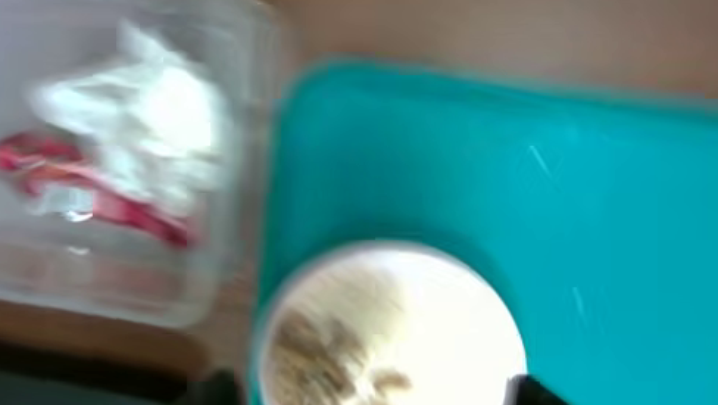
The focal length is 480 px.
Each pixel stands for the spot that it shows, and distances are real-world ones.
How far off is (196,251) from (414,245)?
0.513ft

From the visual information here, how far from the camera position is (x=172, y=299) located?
1.173 ft

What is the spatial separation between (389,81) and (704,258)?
0.248 metres

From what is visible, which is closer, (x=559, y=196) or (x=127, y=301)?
(x=559, y=196)

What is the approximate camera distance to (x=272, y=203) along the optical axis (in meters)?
0.335

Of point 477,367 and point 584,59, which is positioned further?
point 477,367

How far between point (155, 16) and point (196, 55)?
3.5 centimetres

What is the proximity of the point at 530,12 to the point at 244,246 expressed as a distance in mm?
249

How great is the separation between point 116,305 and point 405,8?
0.298 m

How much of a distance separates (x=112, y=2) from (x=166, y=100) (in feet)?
0.288

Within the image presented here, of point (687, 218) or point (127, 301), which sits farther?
point (127, 301)

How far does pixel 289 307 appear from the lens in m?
0.332

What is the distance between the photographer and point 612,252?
323mm

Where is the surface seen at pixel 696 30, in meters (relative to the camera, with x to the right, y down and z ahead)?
(0.218, -0.111, 0.303)

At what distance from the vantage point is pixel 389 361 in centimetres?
33.5

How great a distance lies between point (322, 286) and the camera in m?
0.328

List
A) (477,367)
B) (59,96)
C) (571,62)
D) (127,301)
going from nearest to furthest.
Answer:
1. (59,96)
2. (571,62)
3. (477,367)
4. (127,301)

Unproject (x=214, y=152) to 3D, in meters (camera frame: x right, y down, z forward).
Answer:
(-0.093, -0.032, 0.311)

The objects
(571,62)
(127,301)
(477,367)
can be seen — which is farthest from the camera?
(127,301)

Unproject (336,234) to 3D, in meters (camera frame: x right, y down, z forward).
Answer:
(-0.016, 0.023, 0.338)

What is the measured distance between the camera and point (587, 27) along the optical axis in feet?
1.014

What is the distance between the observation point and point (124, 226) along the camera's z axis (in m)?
0.350

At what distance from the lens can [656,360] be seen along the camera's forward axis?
330mm
